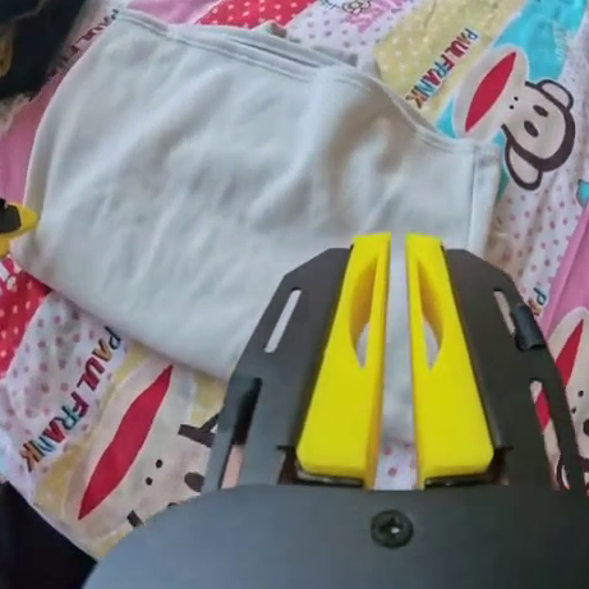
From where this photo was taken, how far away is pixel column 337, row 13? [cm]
around 37 cm
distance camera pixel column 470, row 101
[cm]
around 35 cm
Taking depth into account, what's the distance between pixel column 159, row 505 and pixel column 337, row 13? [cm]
around 58 cm
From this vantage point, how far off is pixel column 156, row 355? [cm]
around 33 cm
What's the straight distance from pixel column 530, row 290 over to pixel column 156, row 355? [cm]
around 40 cm
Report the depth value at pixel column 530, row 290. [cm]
around 34 cm
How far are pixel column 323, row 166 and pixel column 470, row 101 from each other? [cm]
around 23 cm
